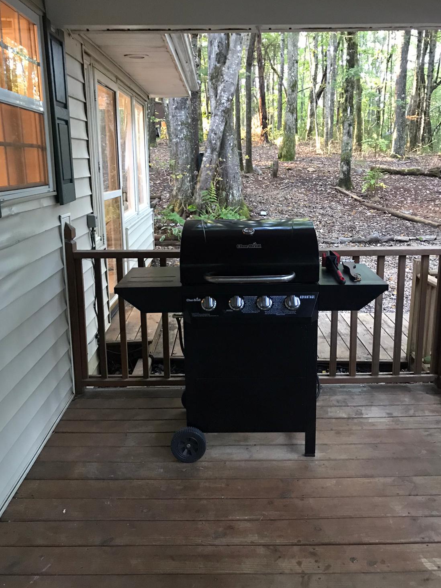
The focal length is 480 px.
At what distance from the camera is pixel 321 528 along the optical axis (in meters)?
2.03

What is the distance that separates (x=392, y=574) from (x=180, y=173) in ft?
29.2

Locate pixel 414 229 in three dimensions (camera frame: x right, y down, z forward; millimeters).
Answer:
(4038, -1350, 9820)

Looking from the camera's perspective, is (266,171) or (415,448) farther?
(266,171)

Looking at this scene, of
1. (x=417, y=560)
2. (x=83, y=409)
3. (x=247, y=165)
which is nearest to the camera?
(x=417, y=560)

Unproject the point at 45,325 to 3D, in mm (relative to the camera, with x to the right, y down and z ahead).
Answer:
(-985, 179, 2700)

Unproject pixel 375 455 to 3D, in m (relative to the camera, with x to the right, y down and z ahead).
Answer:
(0.82, 0.85, 2.52)

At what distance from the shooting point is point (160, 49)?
4.02 m

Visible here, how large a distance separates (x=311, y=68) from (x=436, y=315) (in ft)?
92.7

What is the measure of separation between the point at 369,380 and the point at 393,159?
15238 mm

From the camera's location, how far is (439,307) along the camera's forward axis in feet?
10.4

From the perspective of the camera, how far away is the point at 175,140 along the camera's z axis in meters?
10.1

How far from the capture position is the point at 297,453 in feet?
8.39

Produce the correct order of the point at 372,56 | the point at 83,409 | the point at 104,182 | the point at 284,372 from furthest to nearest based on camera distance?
the point at 372,56
the point at 104,182
the point at 83,409
the point at 284,372

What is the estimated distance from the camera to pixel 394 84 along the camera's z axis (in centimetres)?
2590

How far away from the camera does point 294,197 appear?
1256cm

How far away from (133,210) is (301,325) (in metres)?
4.36

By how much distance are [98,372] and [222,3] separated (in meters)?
2.82

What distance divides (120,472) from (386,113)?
28447 mm

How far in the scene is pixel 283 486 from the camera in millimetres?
2292

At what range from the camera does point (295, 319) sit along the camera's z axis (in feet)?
7.54

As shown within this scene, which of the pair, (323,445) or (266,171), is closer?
(323,445)

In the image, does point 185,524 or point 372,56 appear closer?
point 185,524
